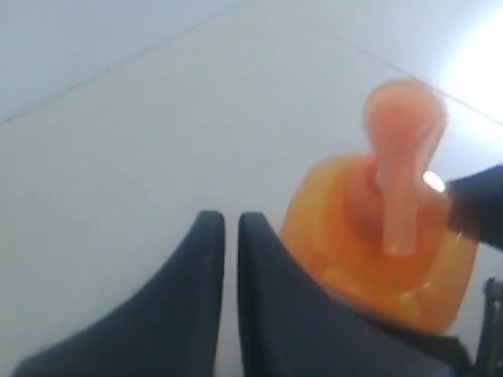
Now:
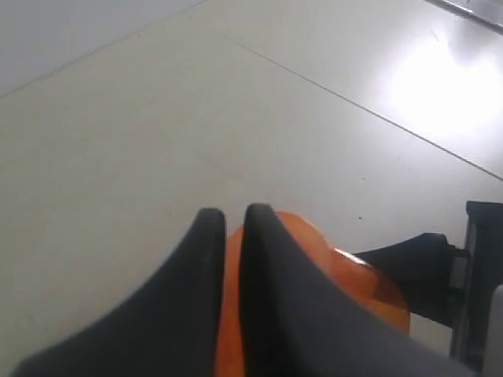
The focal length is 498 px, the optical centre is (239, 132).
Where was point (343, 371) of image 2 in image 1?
on the gripper
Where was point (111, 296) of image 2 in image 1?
hidden
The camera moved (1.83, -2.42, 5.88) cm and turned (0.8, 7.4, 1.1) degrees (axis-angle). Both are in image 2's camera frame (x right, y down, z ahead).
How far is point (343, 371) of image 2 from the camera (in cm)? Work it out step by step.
Match in image 1: it moves with the camera, so can't triangulate
Depth by eye ≈ 5.5 cm
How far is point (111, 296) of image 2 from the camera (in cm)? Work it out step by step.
Match in image 1: hidden, so can't triangulate
Depth by eye ≈ 38.5 cm
